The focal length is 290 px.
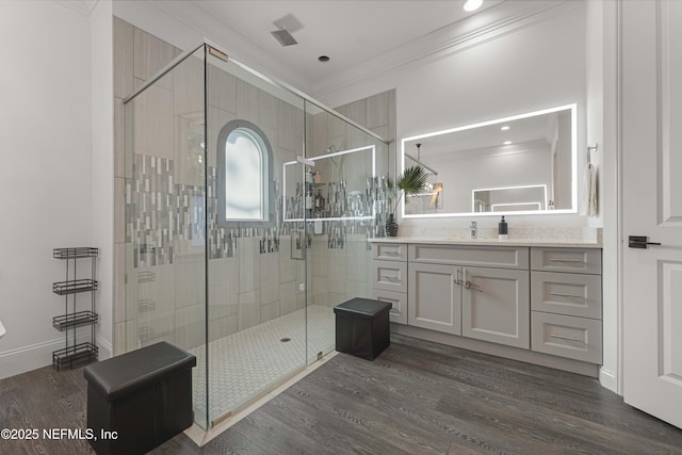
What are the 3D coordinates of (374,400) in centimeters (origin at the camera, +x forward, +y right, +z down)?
(172, 20, 104)

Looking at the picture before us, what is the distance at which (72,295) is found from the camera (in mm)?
2314

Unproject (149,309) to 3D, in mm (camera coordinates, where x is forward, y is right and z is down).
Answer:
(2020, -1351, 579)

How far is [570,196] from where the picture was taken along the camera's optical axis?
7.91 ft

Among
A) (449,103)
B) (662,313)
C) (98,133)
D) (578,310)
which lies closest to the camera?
(662,313)

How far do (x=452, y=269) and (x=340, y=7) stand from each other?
258 centimetres

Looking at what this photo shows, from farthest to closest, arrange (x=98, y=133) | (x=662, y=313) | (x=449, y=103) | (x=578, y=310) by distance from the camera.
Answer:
(x=449, y=103) → (x=98, y=133) → (x=578, y=310) → (x=662, y=313)

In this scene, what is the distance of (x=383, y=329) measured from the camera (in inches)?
95.3

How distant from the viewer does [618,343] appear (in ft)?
5.60

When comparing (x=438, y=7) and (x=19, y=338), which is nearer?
(x=19, y=338)

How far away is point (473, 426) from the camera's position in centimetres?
149

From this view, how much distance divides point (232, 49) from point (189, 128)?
1805mm

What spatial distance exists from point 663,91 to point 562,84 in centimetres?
108

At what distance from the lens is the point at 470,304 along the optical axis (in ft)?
7.71

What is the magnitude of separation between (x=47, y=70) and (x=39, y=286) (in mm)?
1641

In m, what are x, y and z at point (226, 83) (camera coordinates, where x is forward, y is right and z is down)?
(1.74, -0.70, -0.88)

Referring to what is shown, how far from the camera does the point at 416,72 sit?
10.5 ft

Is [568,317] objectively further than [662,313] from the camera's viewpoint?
Yes

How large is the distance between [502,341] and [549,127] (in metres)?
1.88

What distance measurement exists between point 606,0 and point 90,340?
14.5 ft

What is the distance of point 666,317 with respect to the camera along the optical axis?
1.51m

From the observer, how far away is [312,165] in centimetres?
242

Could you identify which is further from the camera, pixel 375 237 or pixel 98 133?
pixel 375 237
